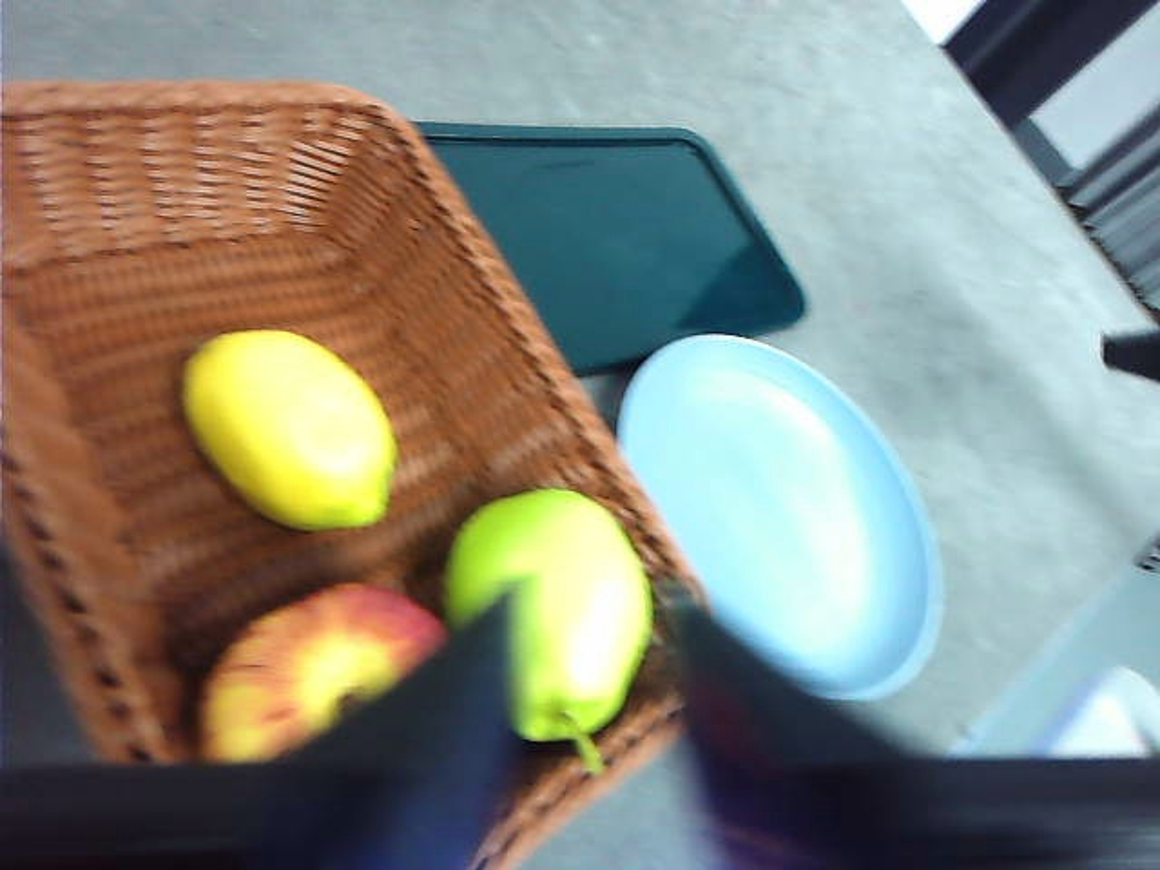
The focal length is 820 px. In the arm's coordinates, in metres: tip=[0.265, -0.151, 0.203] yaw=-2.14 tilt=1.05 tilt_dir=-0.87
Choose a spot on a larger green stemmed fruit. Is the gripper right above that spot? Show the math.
Larger green stemmed fruit: at (553, 599)
Where the gripper would land: (334, 820)
Error right in the image ≈ 0.042 m
Error up in the image ≈ 0.054 m
Image right, in the arm's axes = (cos(yaw), sin(yaw)) = (cos(-2.14), sin(-2.14)) = (-0.539, -0.842)
Image up, in the arm's axes = (-sin(yaw), cos(yaw)) = (0.842, -0.539)
Move = error right × image right + error up × image up = 0.042 × (-0.539, -0.842) + 0.054 × (0.842, -0.539) = (0.023, -0.064) m
Goal = tip + move = (0.265, -0.151) + (0.023, -0.064) = (0.288, -0.215) m
Length of the move = √(0.023² + (-0.064)²) = 0.068 m
Lined up (within 0.02 m)? 0.068 ≥ 0.02, so no
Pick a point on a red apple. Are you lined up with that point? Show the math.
Red apple: at (309, 671)
Where the gripper would land: (334, 820)
Error right in the image ≈ -0.027 m
Error up in the image ≈ 0.020 m
Image right, in the arm's axes = (cos(yaw), sin(yaw)) = (cos(-2.14), sin(-2.14)) = (-0.539, -0.842)
Image up, in the arm's axes = (-sin(yaw), cos(yaw)) = (0.842, -0.539)
Move = error right × image right + error up × image up = -0.027 × (-0.539, -0.842) + 0.020 × (0.842, -0.539) = (0.031, 0.012) m
Goal = tip + move = (0.265, -0.151) + (0.031, 0.012) = (0.296, -0.139) m
Length of the move = √(0.031² + 0.012²) = 0.033 m
Lined up (within 0.02 m)? 0.033 ≥ 0.02, so no
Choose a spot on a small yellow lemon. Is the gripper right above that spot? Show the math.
Small yellow lemon: at (290, 428)
Where the gripper would land: (334, 820)
Error right in the image ≈ -0.046 m
Error up in the image ≈ 0.101 m
Image right, in the arm's axes = (cos(yaw), sin(yaw)) = (cos(-2.14), sin(-2.14)) = (-0.539, -0.842)
Image up, in the arm's axes = (-sin(yaw), cos(yaw)) = (0.842, -0.539)
Move = error right × image right + error up × image up = -0.046 × (-0.539, -0.842) + 0.101 × (0.842, -0.539) = (0.110, -0.016) m
Goal = tip + move = (0.265, -0.151) + (0.110, -0.016) = (0.375, -0.167) m
Length of the move = √(0.110² + (-0.016)²) = 0.111 m
Lined up (within 0.02 m)? 0.111 ≥ 0.02, so no
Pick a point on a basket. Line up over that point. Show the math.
Basket: at (435, 263)
Where the gripper would land: (334, 820)
Error right in the image ≈ -0.005 m (as if seen from straight overhead; perspective puts the point's pixel right of the landing spot)
Error up in the image ≈ 0.210 m
Image right, in the arm's axes = (cos(yaw), sin(yaw)) = (cos(-2.14), sin(-2.14)) = (-0.539, -0.842)
Image up, in the arm's axes = (-sin(yaw), cos(yaw)) = (0.842, -0.539)
Move = error right × image right + error up × image up = -0.005 × (-0.539, -0.842) + 0.210 × (0.842, -0.539) = (0.180, -0.109) m
Goal = tip + move = (0.265, -0.151) + (0.180, -0.109) = (0.445, -0.260) m
Length of the move = √(0.180² + (-0.109)²) = 0.210 m
Lined up already (within 0.02 m)? 0.210 ≥ 0.02, so no
